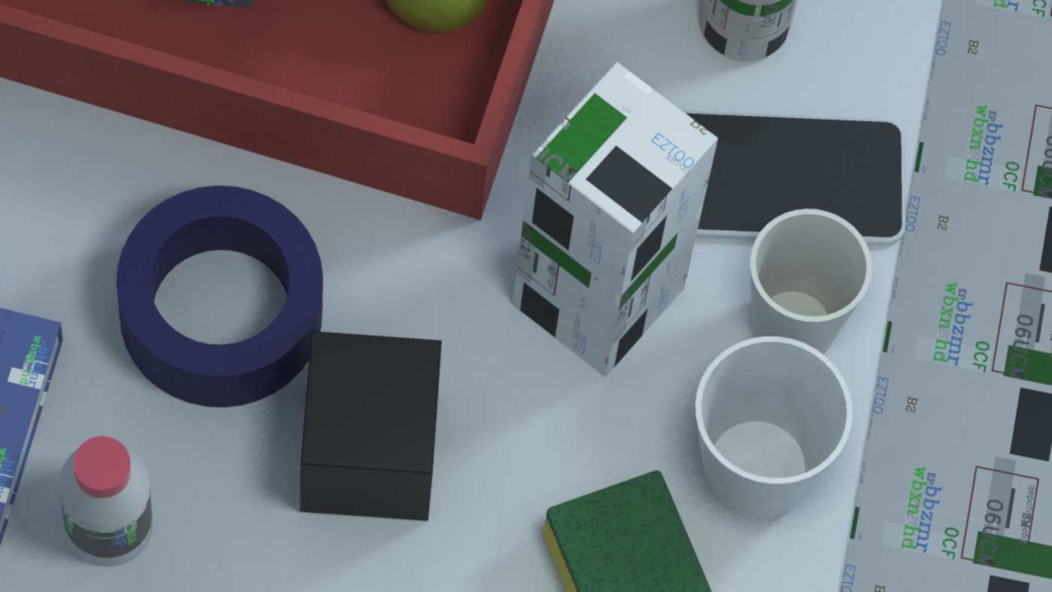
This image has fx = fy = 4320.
What's the distance to the box near <612, 218> from the camera position? (Unit: feet) Number only.
7.3
depth of the cup near <807, 276>
(Unit: feet) Number only.
7.9
Where along the depth axis is the spot at pixel <639, 486>, counting from the camera? (Unit: feet) Number only.
7.7
Could you work out the distance between the spot at pixel <273, 490> and the cup near <807, 276>? (Unit: feet) Number only.
1.1
How far away does the spot at pixel <595, 353> sit from the point where this was shot? (Unit: feet) Number only.
7.8
